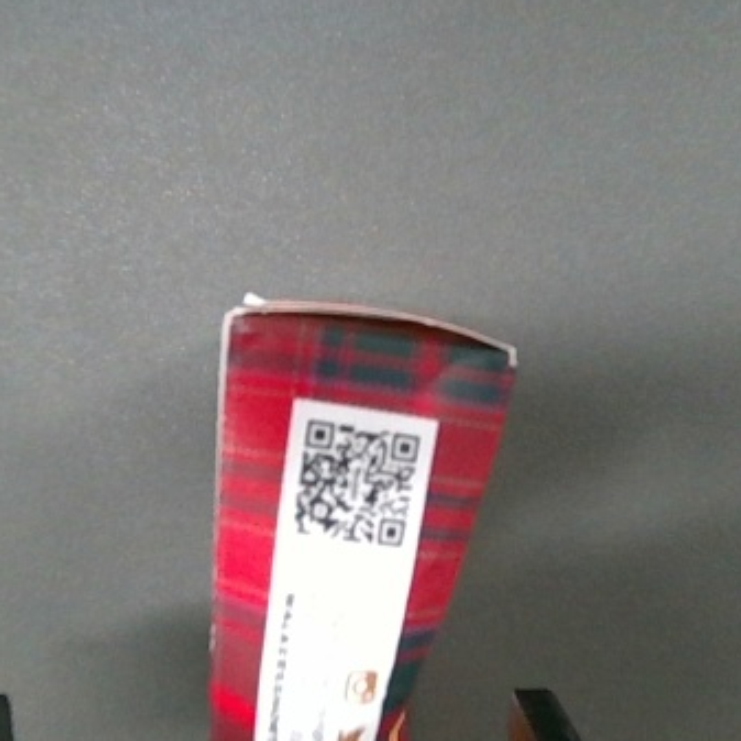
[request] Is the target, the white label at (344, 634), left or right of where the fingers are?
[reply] right
